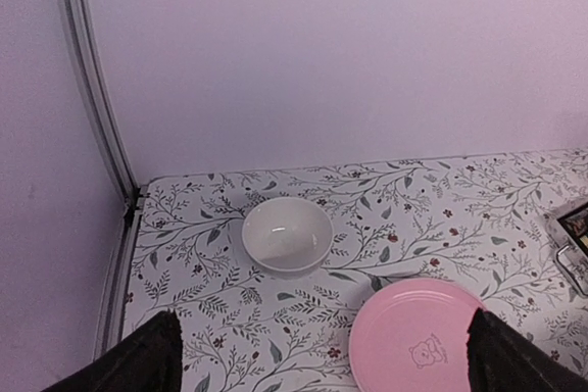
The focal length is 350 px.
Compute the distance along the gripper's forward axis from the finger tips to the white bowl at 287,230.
0.321 meters
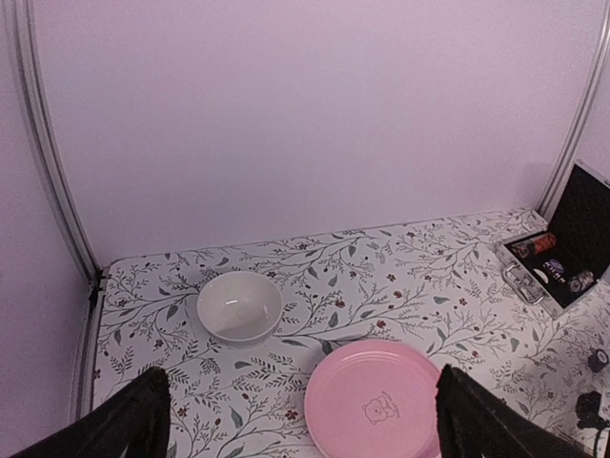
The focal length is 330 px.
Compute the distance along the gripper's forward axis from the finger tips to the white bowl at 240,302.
0.303 meters
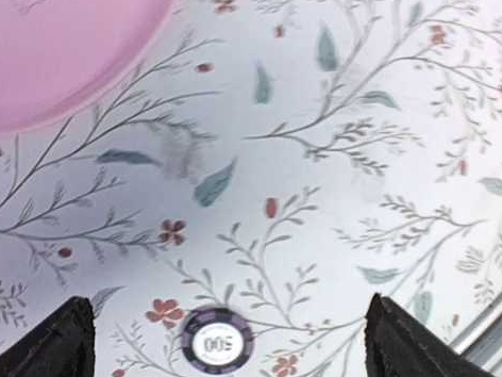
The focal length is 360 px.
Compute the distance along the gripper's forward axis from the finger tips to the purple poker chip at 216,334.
0.052 meters
